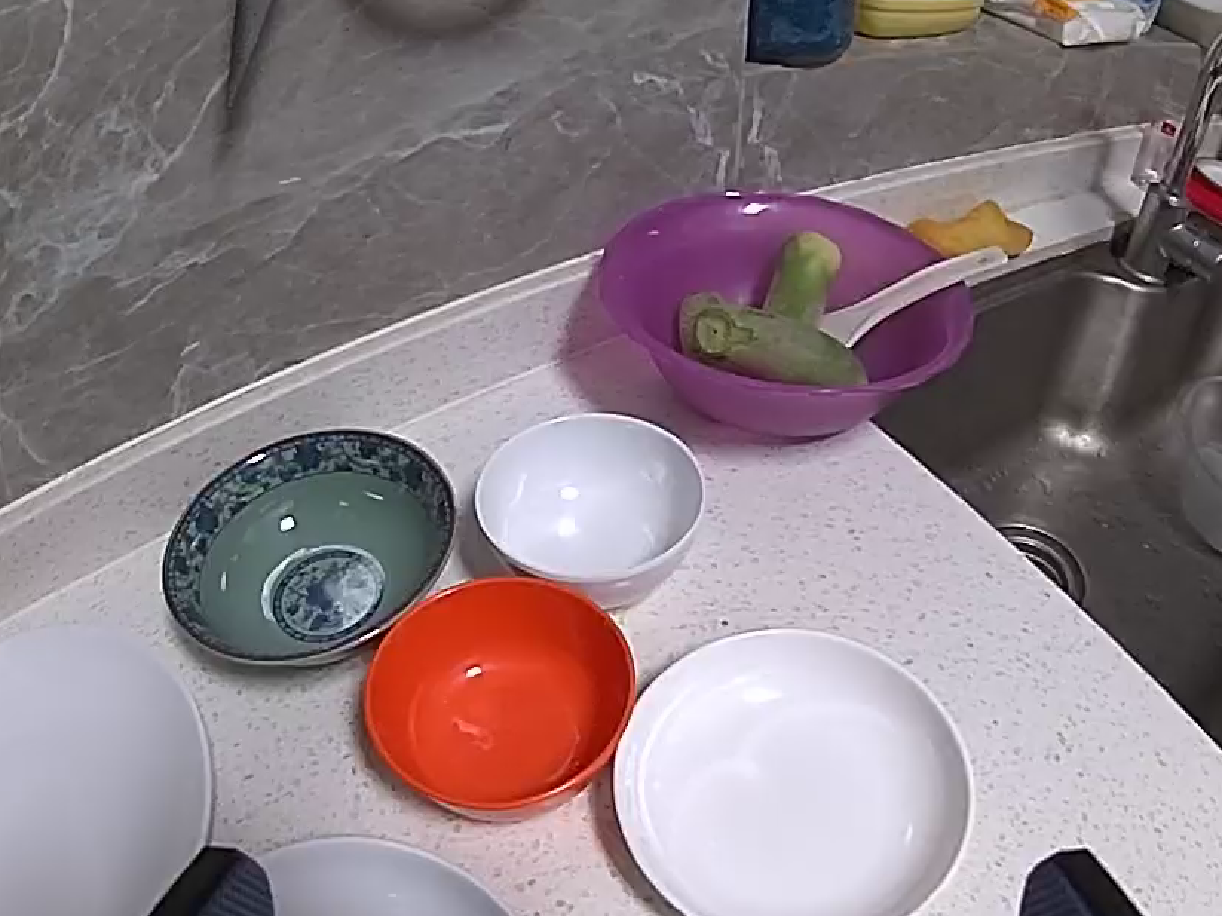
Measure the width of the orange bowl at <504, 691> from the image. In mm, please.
115mm
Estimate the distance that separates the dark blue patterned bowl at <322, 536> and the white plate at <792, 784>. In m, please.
0.275m
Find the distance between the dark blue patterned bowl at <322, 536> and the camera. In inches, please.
18.4in
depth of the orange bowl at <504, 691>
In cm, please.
41.3cm
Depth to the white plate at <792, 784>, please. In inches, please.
14.6in
